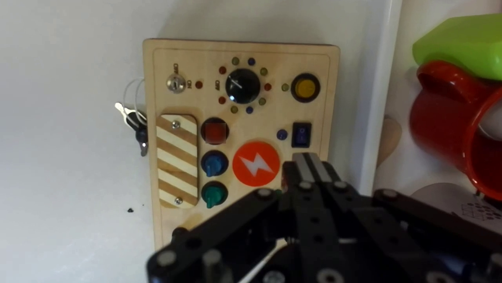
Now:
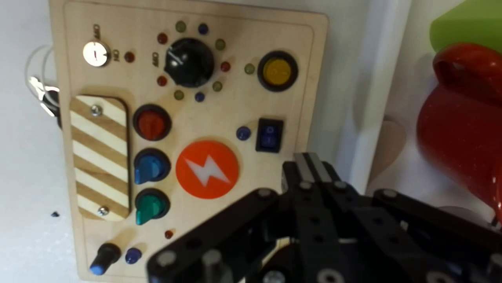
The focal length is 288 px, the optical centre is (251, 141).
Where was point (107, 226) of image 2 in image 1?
[179, 213]
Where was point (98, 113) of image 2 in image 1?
[176, 126]
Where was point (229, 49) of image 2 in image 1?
[270, 74]
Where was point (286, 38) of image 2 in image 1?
[310, 64]
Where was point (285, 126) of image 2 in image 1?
[313, 127]
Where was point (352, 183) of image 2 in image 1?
[364, 167]
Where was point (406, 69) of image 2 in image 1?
[398, 78]
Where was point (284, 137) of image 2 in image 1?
[312, 135]
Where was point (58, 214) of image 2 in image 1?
[132, 210]
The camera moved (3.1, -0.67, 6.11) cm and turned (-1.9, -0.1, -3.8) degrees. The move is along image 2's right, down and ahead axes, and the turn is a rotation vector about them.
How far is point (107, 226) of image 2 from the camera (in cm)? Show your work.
In image 1: (179, 213)
Lens distortion: small
Without the rotation = (179, 213) rotated by (1.9, 0.1, 3.8) degrees = (176, 198)
Disparity in x = 176 - 107 = 69 px
Pixels from centre = 176 - 251 = -75 px
Depth = (focal length × move right - pixels from centre × move ahead) / disparity = (288 × 3.1 - (-75) × 6.11) / 69 = (892.8 - (-458.25)) / 69 = 1351.05 / 69 = 19.6 cm
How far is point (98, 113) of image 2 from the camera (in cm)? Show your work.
In image 1: (176, 126)
Lens distortion: small
Without the rotation = (176, 126) rotated by (1.9, 0.1, 3.8) degrees = (178, 111)
Disparity in x = 178 - 98 = 80 px
Pixels from centre = 178 - 251 = -73 px
Depth = (focal length × move right - pixels from centre × move ahead) / disparity = (288 × 3.1 - (-73) × 6.11) / 80 = (892.8 - (-446.03)) / 80 = 1338.83 / 80 = 16.7 cm
